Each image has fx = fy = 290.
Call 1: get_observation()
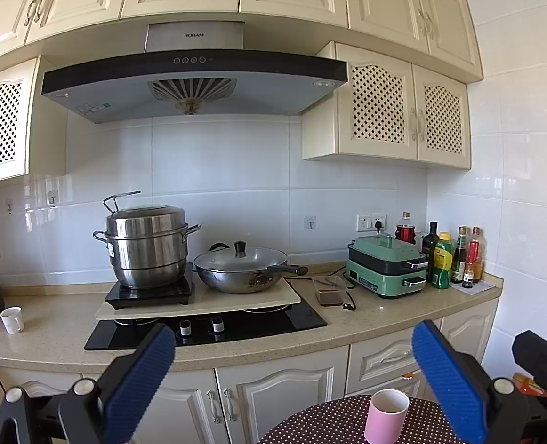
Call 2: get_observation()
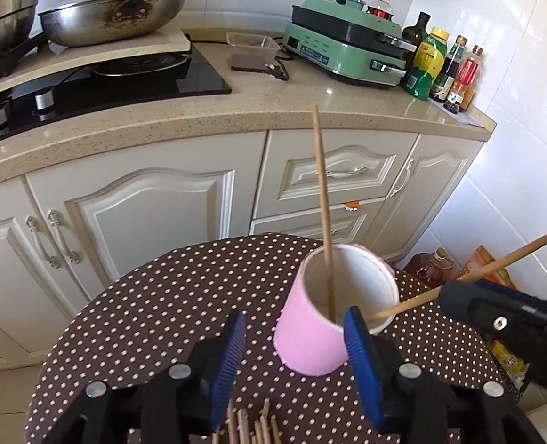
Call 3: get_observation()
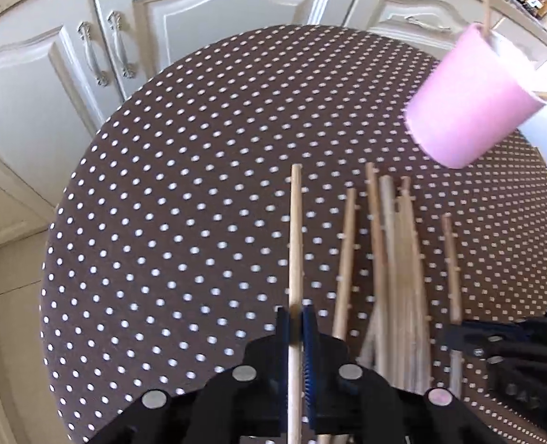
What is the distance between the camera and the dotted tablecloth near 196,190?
172 millimetres

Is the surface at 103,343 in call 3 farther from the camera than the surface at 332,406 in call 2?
no

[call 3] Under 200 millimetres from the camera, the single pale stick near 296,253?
yes

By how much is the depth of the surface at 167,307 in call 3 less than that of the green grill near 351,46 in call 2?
398 millimetres

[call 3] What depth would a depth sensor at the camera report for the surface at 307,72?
221 millimetres

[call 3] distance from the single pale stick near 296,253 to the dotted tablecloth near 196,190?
79 millimetres

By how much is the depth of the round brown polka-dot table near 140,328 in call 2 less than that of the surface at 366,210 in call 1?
1136 millimetres

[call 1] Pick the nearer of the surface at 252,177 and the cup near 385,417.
the cup near 385,417

